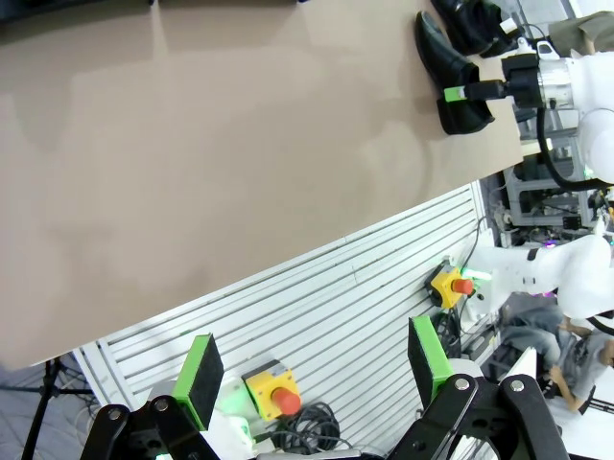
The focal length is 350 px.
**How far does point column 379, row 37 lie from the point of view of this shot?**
Roughly 54.6 centimeters.

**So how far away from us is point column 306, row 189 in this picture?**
Roughly 47.1 centimeters.

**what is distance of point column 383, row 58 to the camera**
Roughly 55.0 centimeters.

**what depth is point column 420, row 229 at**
Roughly 80.0 centimeters.

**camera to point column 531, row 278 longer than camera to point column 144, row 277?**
Yes.

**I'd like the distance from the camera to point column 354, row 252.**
Roughly 69.5 centimeters.

